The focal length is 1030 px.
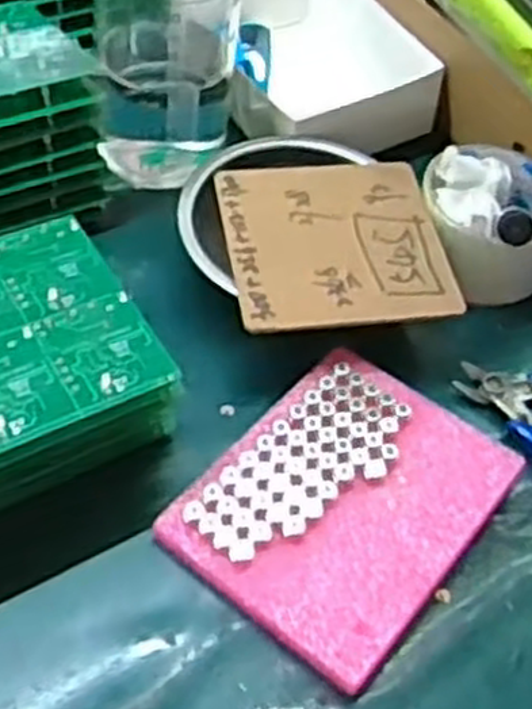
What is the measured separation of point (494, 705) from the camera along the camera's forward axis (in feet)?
1.415

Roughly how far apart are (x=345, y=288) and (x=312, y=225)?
4.7 cm

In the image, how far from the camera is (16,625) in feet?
1.445

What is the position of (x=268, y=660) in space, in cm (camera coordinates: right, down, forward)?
(0.1, 12.6, 43.5)

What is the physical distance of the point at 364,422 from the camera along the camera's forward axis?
493mm

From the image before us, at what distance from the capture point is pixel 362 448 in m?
0.482

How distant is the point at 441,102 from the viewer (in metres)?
0.649

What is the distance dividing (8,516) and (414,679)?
0.616 feet

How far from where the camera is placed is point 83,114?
1.813ft

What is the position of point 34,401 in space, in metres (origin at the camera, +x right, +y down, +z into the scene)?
(-0.093, 0.018, 0.414)

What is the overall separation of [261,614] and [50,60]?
0.995 ft

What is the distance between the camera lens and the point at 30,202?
1.812 ft

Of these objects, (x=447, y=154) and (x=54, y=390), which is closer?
(x=54, y=390)

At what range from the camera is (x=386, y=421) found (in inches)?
19.48

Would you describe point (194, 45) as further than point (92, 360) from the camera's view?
Yes

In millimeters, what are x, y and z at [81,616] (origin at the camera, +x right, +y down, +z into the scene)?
(-78, 110, 443)

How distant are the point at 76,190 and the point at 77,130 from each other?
0.034m

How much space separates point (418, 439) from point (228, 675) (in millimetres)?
143

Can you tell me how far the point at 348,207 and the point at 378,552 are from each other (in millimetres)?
193

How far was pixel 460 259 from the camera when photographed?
0.546 m
